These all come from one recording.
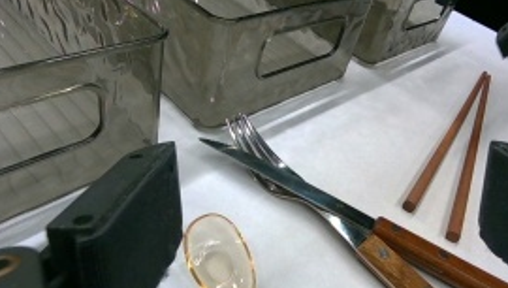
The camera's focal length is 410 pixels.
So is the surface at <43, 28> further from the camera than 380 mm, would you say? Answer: No.
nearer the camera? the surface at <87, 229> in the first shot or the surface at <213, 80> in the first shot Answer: The surface at <87, 229> in the first shot.
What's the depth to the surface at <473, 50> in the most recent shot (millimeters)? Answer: 449 mm.
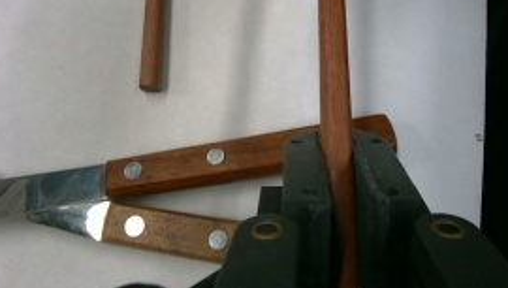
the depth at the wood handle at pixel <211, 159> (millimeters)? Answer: 138 mm.
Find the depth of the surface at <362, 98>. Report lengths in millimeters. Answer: 151 mm.
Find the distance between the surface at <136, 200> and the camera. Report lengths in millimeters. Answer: 145 mm.
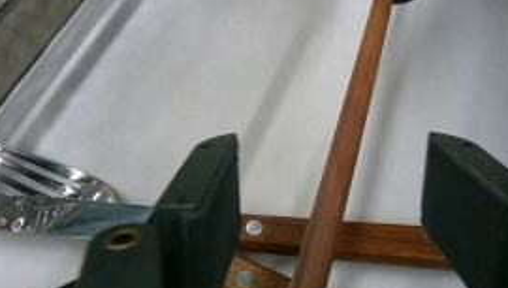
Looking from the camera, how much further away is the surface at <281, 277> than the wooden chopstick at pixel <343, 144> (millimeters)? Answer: 44 mm.
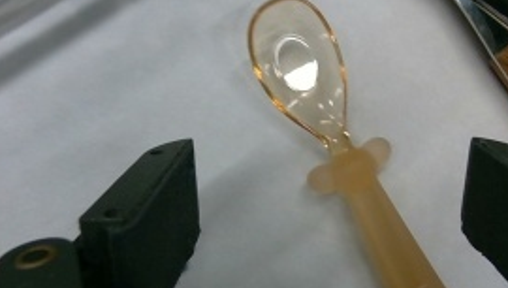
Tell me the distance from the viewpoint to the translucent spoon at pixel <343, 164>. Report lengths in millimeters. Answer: 123 mm.
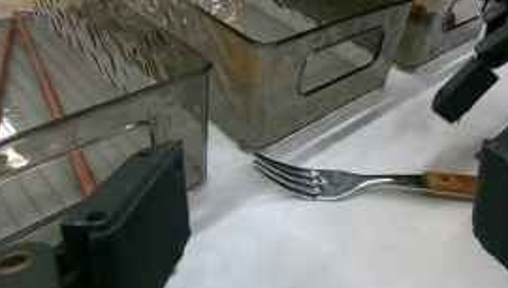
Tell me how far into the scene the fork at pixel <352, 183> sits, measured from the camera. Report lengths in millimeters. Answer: 241 mm.
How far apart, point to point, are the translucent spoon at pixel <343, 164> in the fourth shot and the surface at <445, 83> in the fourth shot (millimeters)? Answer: 50 mm.
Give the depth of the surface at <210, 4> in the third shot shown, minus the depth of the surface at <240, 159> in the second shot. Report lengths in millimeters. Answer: 68 mm.
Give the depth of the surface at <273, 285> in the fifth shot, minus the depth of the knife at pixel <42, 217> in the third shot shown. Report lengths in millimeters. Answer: 37 mm.
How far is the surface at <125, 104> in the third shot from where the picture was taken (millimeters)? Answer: 184 mm.
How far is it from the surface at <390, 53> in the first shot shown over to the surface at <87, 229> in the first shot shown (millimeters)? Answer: 358 mm.
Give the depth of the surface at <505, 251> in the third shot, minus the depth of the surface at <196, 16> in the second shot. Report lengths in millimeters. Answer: -100 mm.
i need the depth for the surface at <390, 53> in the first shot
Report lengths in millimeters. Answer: 373 mm.
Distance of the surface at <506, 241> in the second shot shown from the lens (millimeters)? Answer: 148 mm.
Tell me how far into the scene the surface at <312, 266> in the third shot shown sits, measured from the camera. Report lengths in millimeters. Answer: 82 mm.
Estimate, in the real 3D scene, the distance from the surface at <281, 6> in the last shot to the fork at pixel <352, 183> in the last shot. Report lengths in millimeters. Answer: 223 mm.
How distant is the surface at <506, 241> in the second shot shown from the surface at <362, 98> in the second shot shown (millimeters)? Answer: 79 mm.
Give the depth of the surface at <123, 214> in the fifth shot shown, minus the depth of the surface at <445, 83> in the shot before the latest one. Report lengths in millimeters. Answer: -64 mm.
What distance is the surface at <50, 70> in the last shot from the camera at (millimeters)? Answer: 309 mm.
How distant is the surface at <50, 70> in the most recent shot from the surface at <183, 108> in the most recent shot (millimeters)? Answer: 170 mm.
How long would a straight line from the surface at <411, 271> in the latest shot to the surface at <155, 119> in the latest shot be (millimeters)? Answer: 144 mm.
